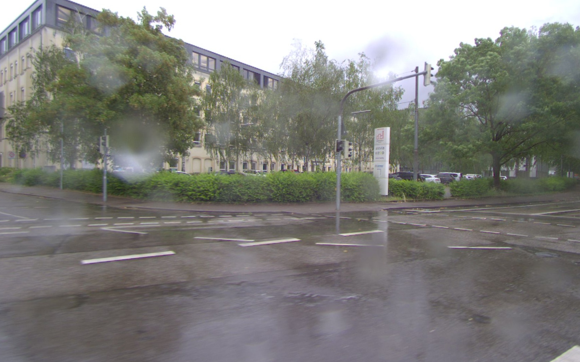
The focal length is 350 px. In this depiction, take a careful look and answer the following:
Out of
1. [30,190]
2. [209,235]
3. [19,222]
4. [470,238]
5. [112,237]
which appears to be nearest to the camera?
[470,238]

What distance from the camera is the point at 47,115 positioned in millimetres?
18828

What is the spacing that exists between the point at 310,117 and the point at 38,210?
1850 centimetres

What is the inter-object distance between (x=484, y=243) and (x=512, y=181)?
2747 centimetres

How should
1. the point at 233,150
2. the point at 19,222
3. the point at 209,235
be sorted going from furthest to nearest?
1. the point at 233,150
2. the point at 209,235
3. the point at 19,222

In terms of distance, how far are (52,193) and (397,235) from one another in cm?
2064

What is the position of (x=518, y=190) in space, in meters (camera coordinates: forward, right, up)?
(30.44, 20.35, -0.86)

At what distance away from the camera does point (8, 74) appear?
45761 mm

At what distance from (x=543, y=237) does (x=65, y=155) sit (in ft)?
98.0

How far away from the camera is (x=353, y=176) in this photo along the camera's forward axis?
1924 cm

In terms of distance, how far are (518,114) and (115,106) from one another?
28461 millimetres

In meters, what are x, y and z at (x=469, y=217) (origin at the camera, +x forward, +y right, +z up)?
(12.43, 6.49, -1.27)

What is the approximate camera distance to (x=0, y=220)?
406 inches

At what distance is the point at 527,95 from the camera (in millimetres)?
22498

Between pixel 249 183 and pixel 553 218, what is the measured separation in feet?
39.9

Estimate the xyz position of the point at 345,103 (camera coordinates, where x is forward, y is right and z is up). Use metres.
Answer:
(25.67, 4.16, 5.58)

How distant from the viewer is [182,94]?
19.4m

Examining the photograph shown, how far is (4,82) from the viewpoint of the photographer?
45.9 m

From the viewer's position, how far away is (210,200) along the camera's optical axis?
16076 millimetres

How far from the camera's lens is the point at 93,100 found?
62.9 ft

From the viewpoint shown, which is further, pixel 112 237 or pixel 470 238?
pixel 112 237

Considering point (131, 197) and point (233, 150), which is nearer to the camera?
point (131, 197)

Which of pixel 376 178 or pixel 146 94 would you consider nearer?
pixel 146 94
